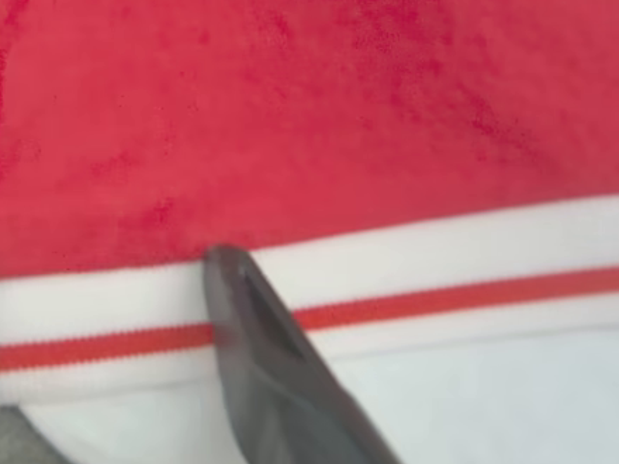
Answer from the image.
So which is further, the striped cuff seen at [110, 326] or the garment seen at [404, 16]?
garment
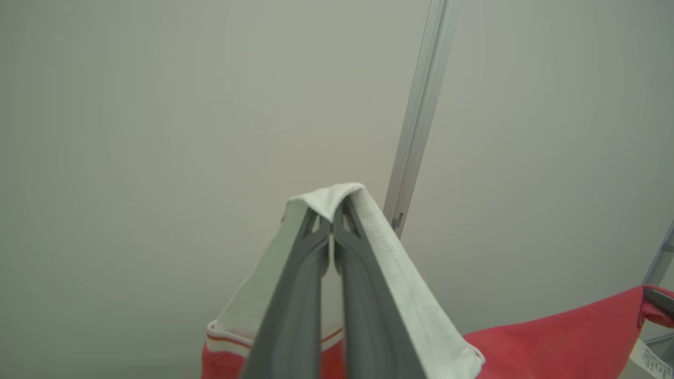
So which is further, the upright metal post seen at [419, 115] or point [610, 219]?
point [610, 219]
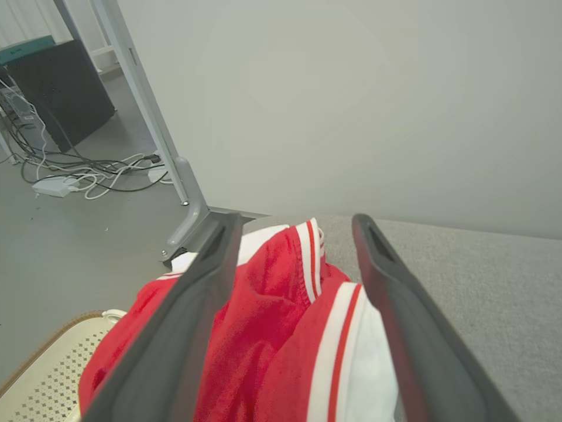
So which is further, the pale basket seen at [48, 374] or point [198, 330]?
pale basket seen at [48, 374]
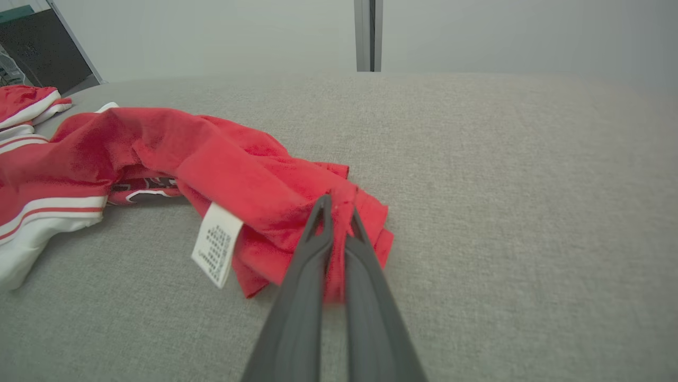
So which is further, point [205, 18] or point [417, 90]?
point [205, 18]
